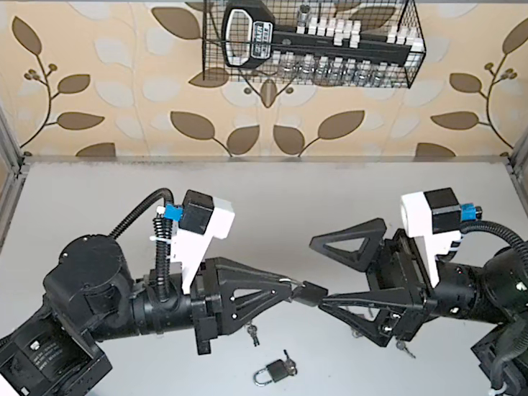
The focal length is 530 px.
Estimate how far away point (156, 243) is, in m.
0.49
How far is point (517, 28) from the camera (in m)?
1.01
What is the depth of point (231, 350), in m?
0.95
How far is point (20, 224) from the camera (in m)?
1.15
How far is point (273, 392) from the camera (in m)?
0.89
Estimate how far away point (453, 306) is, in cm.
52.1
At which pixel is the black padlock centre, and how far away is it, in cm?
(280, 369), 90.6 cm
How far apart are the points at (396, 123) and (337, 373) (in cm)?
58.6
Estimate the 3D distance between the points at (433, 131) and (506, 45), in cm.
23.0
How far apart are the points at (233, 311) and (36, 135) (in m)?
0.88
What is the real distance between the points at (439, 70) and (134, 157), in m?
0.70
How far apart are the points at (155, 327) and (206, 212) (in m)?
0.13
